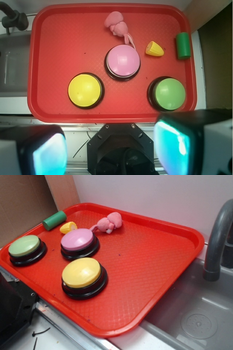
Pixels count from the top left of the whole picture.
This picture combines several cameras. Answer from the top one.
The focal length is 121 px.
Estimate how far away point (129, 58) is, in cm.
25.8
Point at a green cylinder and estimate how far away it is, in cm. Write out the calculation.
Pixel: (183, 46)
Edge pixels: (181, 32), (184, 59)
Span in pixels = sqrt((184 - 181)**2 + (59 - 32)**2) = 27 px
True span ~ 6.5 cm
Distance = focal length * true span / span in pixels = 121 * 6.5 / 27 = 29.1 cm
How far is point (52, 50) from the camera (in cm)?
29.9
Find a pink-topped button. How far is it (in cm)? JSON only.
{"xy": [123, 62], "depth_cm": 25.8}
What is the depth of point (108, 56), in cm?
26.5
